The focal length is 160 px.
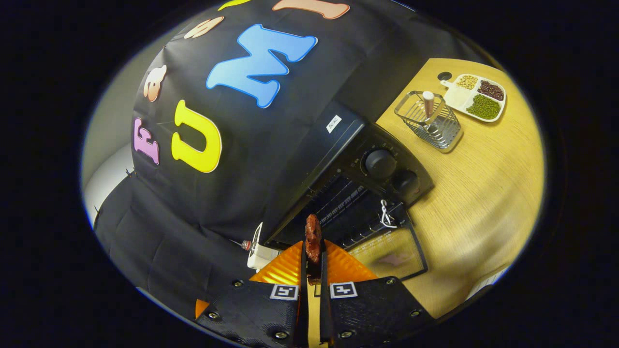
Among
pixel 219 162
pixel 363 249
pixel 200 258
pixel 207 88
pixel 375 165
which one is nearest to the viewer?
pixel 375 165

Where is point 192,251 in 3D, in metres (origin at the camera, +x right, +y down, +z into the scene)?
(-1.017, 0.724, 0.891)

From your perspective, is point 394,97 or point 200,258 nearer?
point 394,97

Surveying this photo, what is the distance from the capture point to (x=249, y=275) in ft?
2.96

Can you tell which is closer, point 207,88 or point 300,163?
point 300,163

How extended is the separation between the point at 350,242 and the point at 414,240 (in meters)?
0.12

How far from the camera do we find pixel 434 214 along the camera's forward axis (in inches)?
7.10

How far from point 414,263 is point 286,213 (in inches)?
8.44

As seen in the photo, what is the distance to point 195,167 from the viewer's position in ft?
1.86

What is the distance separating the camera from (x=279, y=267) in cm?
8.7

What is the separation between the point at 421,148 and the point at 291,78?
1.383 ft

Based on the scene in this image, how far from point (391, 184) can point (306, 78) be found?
1.373ft

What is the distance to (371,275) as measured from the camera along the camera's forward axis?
7.3cm

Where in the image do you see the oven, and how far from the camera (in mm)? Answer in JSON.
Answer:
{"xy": [368, 164], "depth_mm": 164}

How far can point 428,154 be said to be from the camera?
23.8cm

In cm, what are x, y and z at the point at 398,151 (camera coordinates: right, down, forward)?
(10.4, -3.5, 16.0)

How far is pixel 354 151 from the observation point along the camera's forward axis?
15.8 cm

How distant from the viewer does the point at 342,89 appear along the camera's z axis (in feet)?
1.29

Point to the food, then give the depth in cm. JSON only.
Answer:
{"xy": [313, 236], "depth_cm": 11.9}
